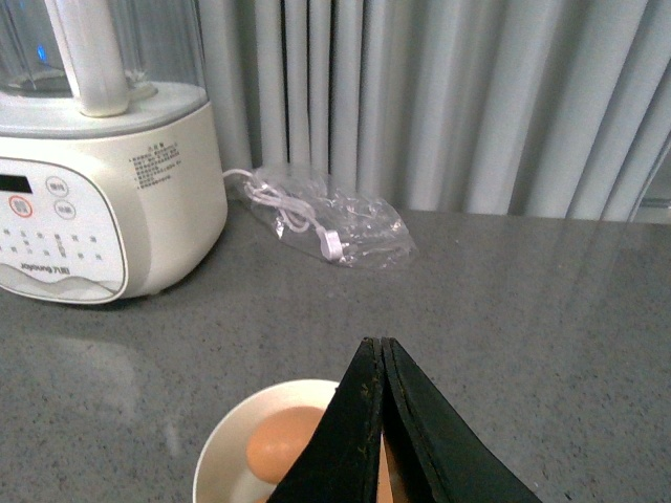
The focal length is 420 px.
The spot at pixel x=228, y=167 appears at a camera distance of 60.0 centimetres.
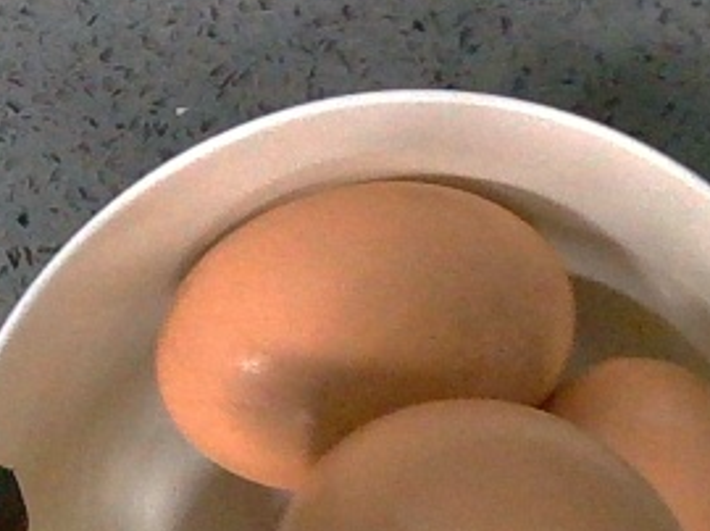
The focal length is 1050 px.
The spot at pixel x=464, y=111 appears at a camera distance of 12.7 centimetres.
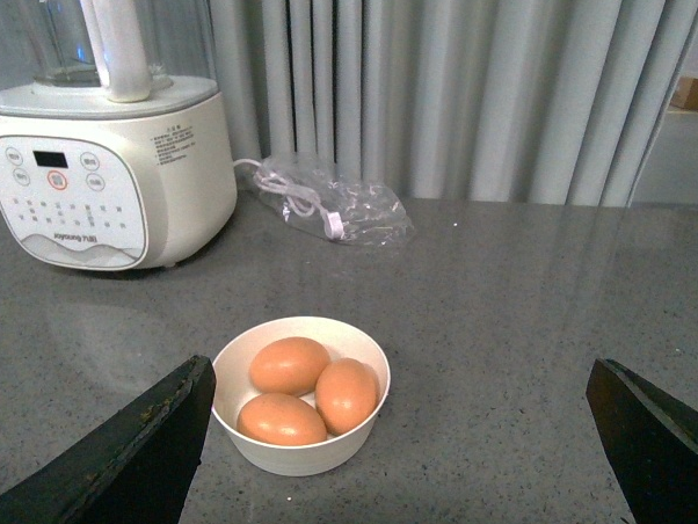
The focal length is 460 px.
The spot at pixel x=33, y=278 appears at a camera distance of 48.5 centimetres.
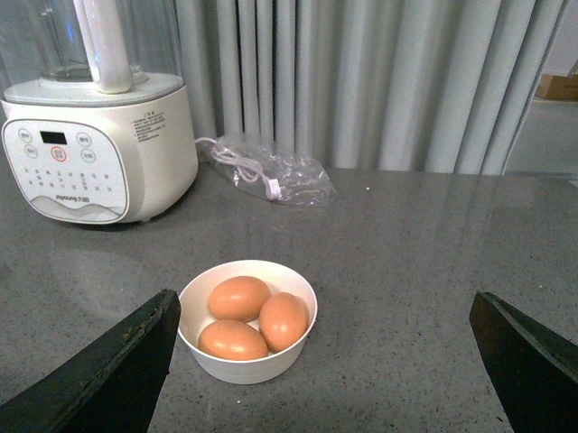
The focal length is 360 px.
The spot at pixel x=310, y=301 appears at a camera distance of 31.5 centimetres.
